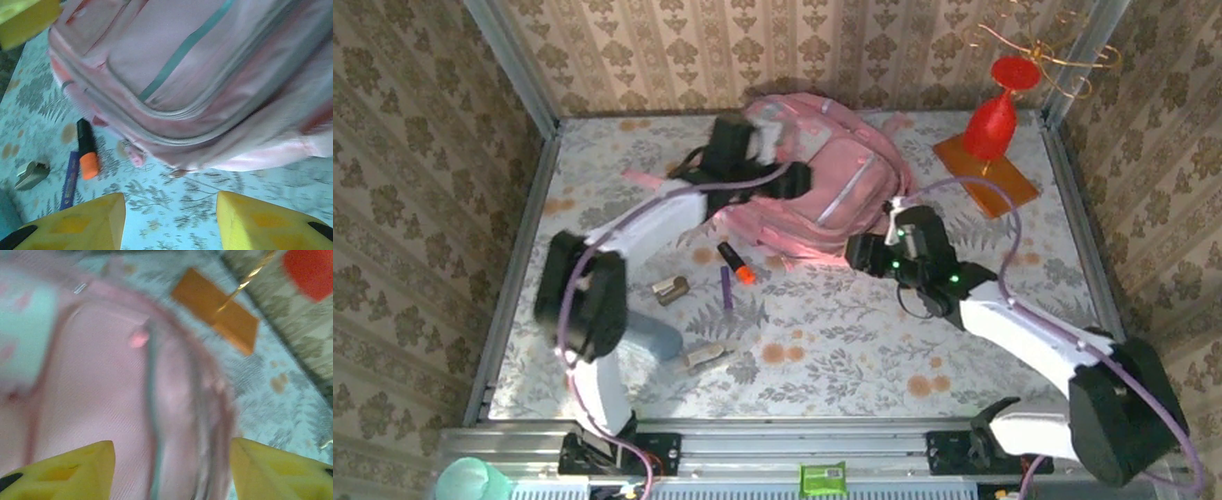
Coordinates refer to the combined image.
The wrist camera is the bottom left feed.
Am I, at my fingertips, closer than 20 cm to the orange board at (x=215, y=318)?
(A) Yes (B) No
(B)

